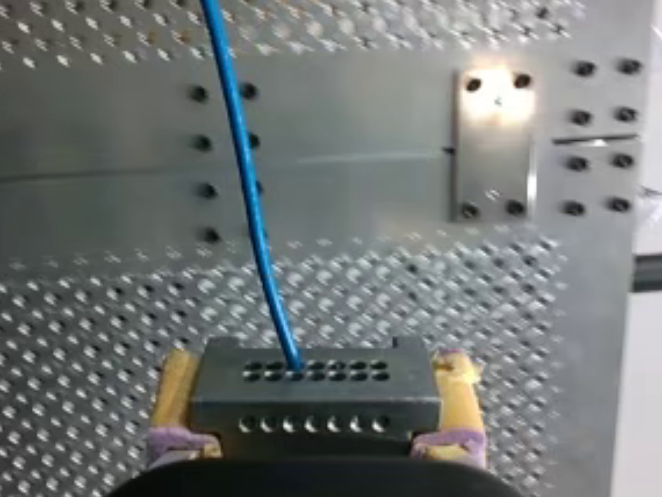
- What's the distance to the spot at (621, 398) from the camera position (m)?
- 0.554 metres
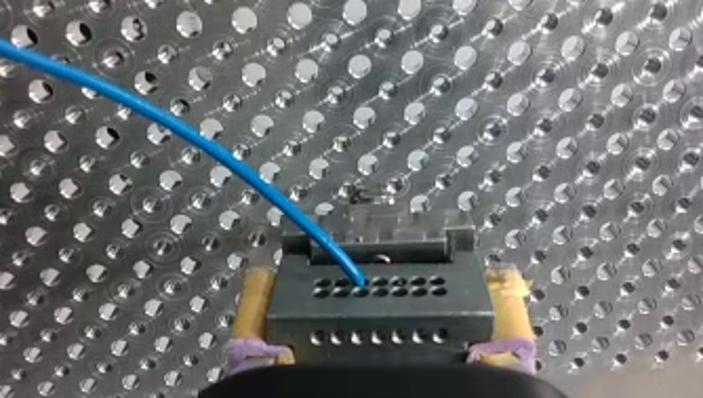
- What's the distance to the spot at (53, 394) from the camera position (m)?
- 0.323 metres
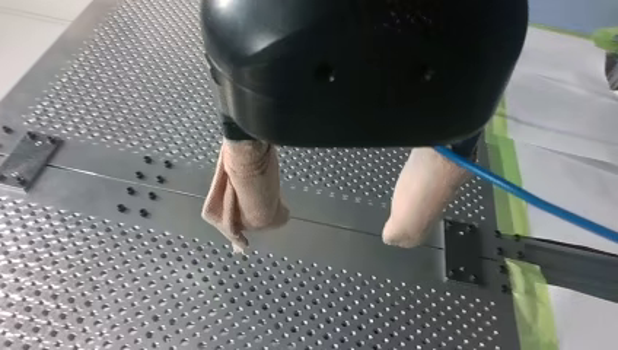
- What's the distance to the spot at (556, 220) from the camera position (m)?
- 0.694 metres
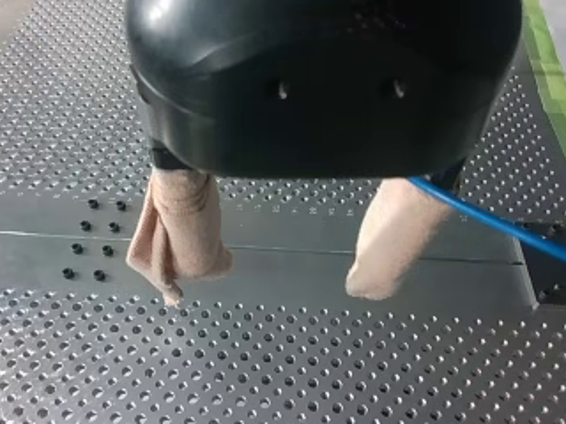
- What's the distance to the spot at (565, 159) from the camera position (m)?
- 0.645 metres
